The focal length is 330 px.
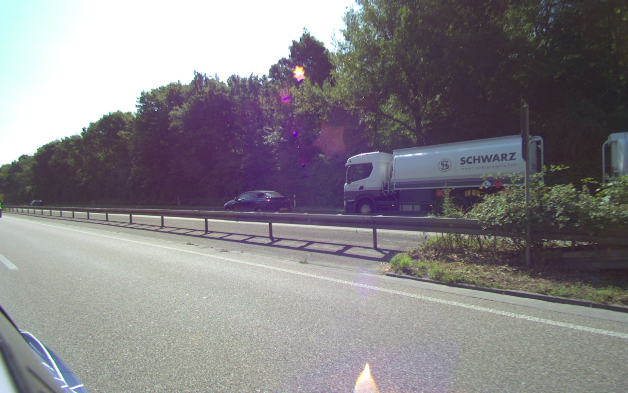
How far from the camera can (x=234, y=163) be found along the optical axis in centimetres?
3662

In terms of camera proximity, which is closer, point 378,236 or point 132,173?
point 378,236

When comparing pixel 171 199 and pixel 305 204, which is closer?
pixel 305 204

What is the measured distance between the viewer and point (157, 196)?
51871 mm

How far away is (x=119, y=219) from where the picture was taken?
2295 centimetres

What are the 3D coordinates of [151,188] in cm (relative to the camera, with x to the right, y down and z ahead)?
(-2596, -105, 5378)

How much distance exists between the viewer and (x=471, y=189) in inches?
510

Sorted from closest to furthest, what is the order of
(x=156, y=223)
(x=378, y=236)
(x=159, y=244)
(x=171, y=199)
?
(x=378, y=236) < (x=159, y=244) < (x=156, y=223) < (x=171, y=199)

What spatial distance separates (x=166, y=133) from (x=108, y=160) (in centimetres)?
3133

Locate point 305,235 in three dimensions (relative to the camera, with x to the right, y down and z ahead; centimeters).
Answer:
(-12, 131, 1089)

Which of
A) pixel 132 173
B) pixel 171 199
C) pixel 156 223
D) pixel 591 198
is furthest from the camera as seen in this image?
pixel 132 173

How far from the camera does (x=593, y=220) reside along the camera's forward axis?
16.6 ft

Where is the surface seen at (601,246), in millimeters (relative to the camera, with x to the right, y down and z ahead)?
(4560, 779, 5092)

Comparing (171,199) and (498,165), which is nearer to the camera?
(498,165)

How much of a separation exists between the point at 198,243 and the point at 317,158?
1898cm

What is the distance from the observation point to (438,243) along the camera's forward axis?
7498mm

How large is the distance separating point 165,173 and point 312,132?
28119 mm

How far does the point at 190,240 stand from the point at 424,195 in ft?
32.6

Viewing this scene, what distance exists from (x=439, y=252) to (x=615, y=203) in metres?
2.93

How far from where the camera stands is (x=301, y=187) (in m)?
31.0

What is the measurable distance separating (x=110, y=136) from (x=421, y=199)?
73.7 meters

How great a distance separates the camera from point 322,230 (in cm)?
1150

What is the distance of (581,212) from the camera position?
5264 millimetres
